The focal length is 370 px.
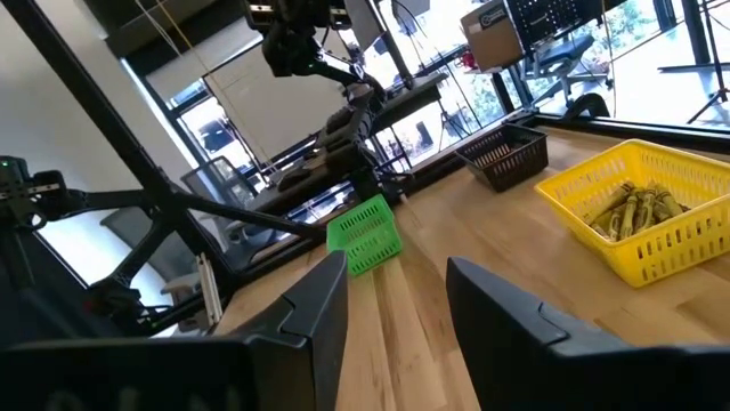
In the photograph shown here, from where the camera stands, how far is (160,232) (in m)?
0.753

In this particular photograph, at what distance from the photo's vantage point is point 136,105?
335.4 cm

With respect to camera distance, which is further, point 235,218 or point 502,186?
point 235,218

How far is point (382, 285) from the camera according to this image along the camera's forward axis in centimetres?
50.6

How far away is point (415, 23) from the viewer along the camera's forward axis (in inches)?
131.52

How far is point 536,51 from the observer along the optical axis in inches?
91.61

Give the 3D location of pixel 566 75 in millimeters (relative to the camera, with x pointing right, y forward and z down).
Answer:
(1818, 3452, -1223)

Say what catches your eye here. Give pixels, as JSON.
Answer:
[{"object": "green bin", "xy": [365, 234]}]

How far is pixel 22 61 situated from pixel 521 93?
4093 millimetres

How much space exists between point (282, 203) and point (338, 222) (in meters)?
0.543

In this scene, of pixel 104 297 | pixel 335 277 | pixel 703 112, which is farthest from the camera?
pixel 703 112

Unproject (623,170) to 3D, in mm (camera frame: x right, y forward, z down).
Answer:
(268, 393, -38)

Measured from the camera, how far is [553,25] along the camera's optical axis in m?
2.190

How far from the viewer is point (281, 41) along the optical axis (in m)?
0.615

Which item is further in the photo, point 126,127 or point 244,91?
point 244,91

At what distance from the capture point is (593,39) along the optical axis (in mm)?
3311

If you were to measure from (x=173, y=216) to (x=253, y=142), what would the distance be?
106.63 inches

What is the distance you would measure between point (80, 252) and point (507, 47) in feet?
9.708
